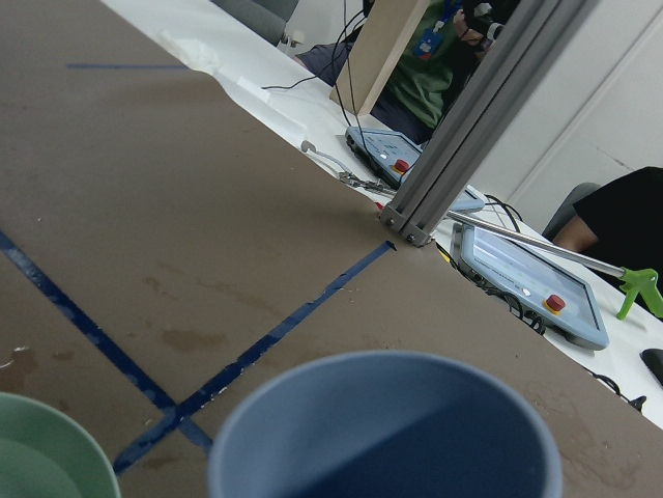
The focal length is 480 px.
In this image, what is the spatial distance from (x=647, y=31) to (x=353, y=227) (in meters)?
2.086

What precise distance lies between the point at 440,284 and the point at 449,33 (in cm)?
113.1

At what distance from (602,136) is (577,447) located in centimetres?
209.3

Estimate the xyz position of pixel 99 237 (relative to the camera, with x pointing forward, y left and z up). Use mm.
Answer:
(359, 174, 8)

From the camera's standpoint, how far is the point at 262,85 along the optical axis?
3.594 ft

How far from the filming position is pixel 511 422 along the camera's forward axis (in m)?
0.178

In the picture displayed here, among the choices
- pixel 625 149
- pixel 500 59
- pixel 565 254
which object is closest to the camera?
pixel 500 59

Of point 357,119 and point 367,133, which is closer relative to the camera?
point 367,133

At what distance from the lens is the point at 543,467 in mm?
160

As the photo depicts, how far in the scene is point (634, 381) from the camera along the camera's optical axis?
2.737 ft

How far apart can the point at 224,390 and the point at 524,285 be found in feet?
2.202

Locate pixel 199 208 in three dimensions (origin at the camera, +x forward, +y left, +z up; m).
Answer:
(0.447, 0.124, 0.037)

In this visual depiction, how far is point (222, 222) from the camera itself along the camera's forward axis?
445 mm

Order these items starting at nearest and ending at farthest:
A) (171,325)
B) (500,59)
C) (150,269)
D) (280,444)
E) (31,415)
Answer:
1. (280,444)
2. (31,415)
3. (171,325)
4. (150,269)
5. (500,59)

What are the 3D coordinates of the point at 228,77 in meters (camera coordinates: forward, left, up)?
(1.030, 0.224, 0.365)

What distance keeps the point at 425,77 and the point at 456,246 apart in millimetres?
778

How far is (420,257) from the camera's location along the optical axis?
57.4 cm

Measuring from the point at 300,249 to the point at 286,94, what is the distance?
29.18 inches

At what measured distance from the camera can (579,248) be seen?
54.21 inches

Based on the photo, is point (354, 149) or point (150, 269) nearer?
point (150, 269)

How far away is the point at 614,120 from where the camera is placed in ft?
6.943

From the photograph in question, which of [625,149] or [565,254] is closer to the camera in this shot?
[565,254]

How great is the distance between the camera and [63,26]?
1.984 ft
